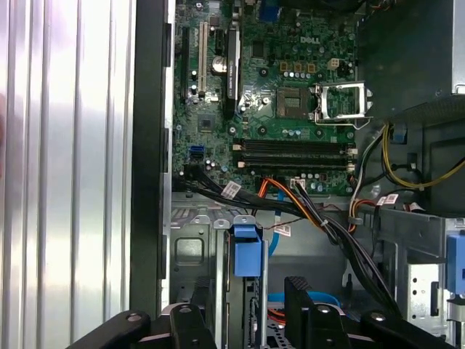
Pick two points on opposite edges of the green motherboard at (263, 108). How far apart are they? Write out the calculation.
Real span ≈ 20.4 cm
Opposite edges: (262, 176), (266, 18)
Apparent span = √((266 - 262)² + (176 - 18)²) = 158 px
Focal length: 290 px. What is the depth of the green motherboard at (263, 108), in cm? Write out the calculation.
Depth = focal length · real span / apparent span = 290 · 20.4 / 158 = 37.4 cm
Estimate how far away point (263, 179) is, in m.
0.341
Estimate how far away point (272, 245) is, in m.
0.315
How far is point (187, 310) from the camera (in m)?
0.108
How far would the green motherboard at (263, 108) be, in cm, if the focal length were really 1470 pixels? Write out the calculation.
Depth = focal length · real span / apparent span = 1470 · 20.4 / 158 = 189.8 cm
